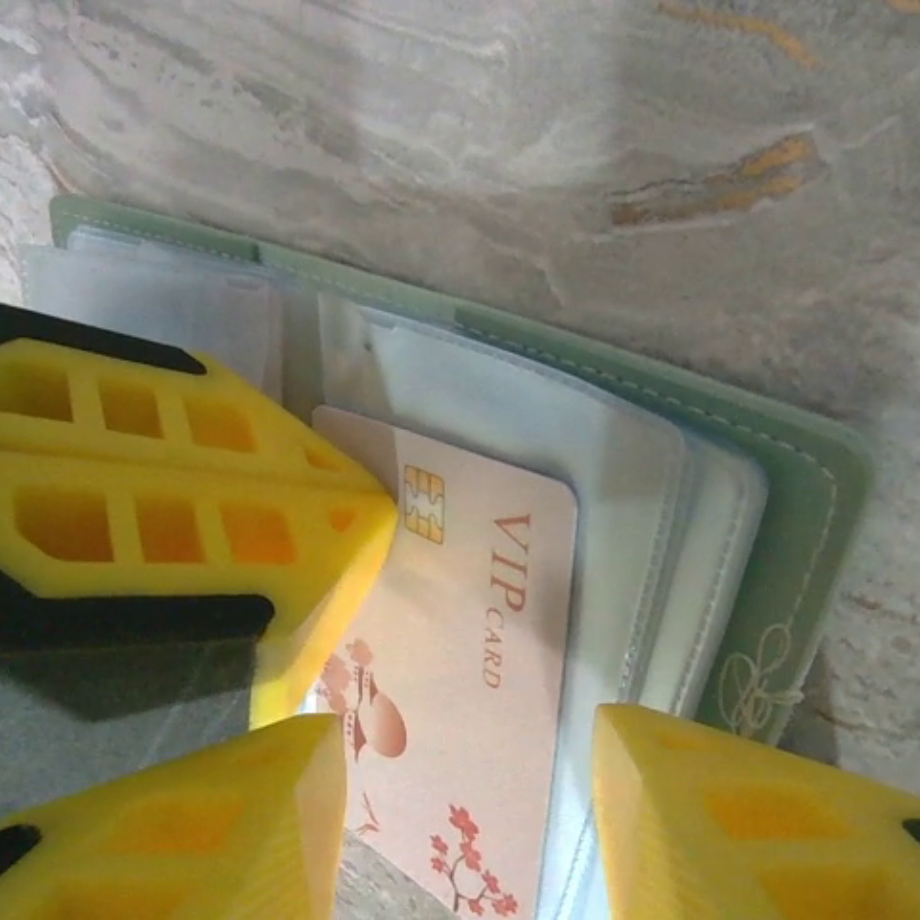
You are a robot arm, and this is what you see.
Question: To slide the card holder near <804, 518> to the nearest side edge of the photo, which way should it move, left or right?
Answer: right

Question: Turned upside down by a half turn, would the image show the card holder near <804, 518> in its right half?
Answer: no

